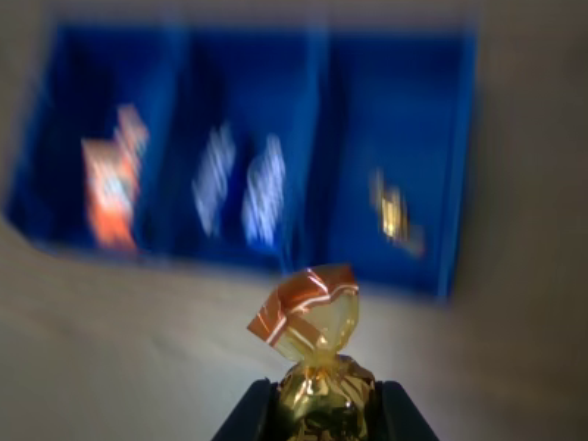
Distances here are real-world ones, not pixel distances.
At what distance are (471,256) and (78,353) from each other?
311mm

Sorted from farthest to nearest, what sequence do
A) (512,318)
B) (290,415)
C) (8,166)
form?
(8,166), (512,318), (290,415)

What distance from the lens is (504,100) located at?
361mm

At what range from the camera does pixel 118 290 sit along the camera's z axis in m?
0.396

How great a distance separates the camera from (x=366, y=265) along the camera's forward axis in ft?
1.150

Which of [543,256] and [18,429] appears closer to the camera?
[543,256]

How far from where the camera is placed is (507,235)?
33.4cm

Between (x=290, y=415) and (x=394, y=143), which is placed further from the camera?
(x=394, y=143)

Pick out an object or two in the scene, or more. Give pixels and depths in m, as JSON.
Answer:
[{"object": "gold candy", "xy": [313, 390], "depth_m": 0.082}]

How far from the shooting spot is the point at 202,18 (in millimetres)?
449

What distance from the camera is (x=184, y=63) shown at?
0.338 m

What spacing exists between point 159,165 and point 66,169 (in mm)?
101

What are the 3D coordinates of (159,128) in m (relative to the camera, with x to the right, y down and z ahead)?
(-0.087, -0.060, 0.326)

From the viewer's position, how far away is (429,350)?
0.327 meters

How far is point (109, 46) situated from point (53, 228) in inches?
5.57

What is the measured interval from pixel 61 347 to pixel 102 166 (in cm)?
15.1

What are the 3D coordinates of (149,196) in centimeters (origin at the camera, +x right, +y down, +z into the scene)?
(-9.1, -1.5, 31.6)

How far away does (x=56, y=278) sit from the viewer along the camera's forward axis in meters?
0.413
